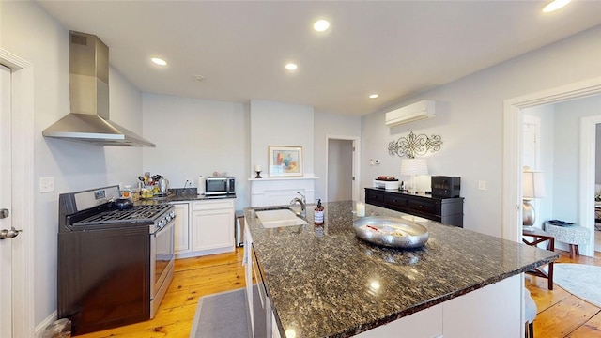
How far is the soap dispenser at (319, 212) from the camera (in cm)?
158.7
